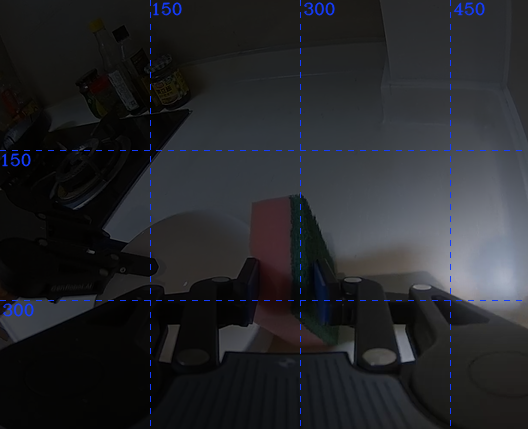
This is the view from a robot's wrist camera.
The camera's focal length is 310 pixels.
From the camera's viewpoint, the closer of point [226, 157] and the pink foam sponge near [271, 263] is the pink foam sponge near [271, 263].
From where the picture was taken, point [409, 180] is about 30.8 cm away.
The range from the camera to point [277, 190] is 36.1 cm.
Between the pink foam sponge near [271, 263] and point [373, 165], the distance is 24.2 cm.
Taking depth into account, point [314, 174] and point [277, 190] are 4.7 cm apart.
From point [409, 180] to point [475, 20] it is 19.3 cm.
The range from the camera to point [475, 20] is 23.0 cm.
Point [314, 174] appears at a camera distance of 35.9 cm.
